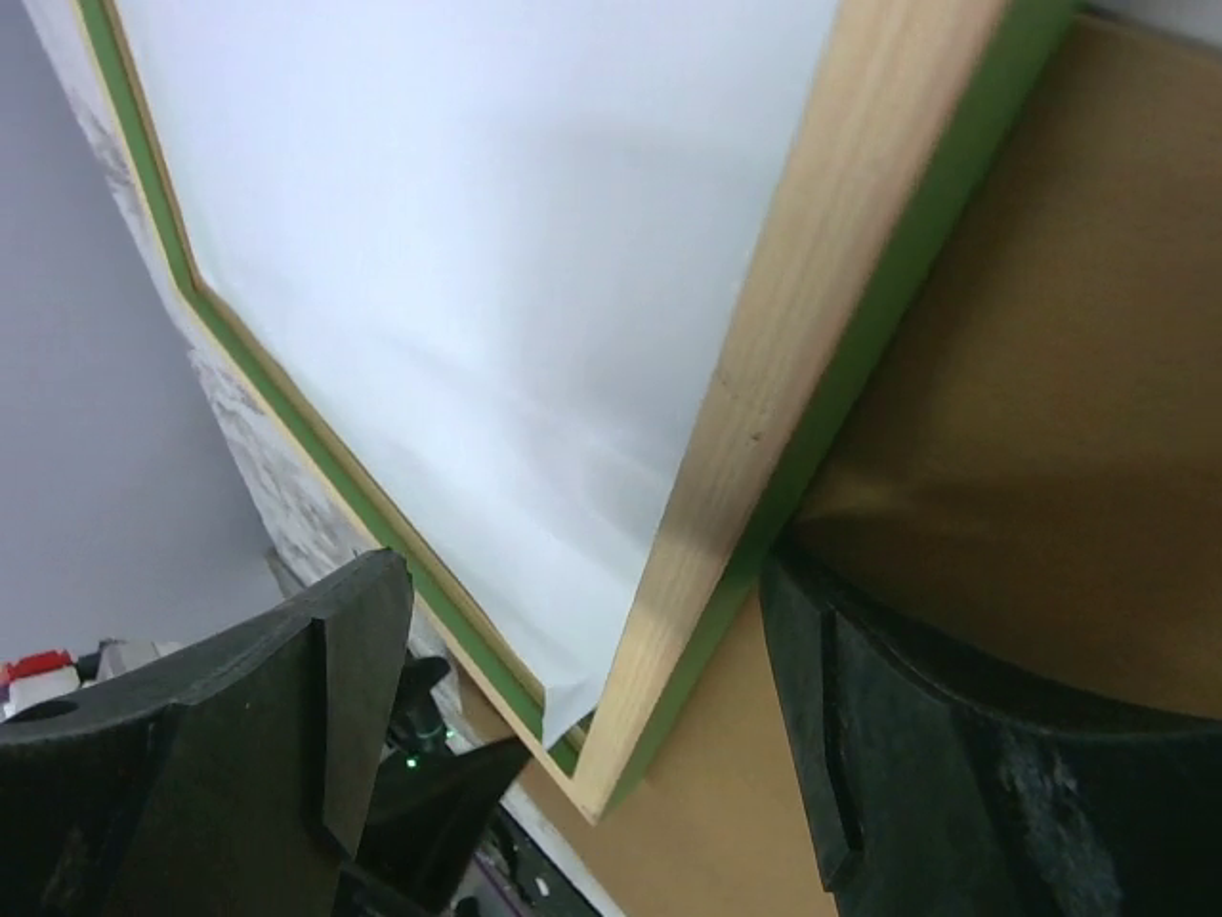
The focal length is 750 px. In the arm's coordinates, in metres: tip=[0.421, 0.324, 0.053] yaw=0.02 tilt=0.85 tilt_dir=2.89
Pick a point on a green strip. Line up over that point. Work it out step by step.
Green strip: pixel (111, 67)
Spot straight below the gripper: (664, 509)
Gap right in the picture ≈ -0.311 m
Gap up in the picture ≈ 0.047 m
Picture right, in the arm's axes = (cos(yaw), sin(yaw)) = (cos(0.02), sin(0.02)) = (1.000, 0.020)
Picture up, in the arm's axes = (-sin(yaw), cos(yaw)) = (-0.020, 1.000)
Move = gap right × picture right + gap up × picture up = -0.311 × (1.000, 0.020) + 0.047 × (-0.020, 1.000) = (-0.312, 0.041) m
Target = tip + move = (0.421, 0.324) + (-0.312, 0.041) = (0.109, 0.365) m
Length of the move = √((-0.312)² + 0.041²) = 0.315 m
Lined up before moving (within 0.02 m)? 0.315 ≥ 0.02, so no
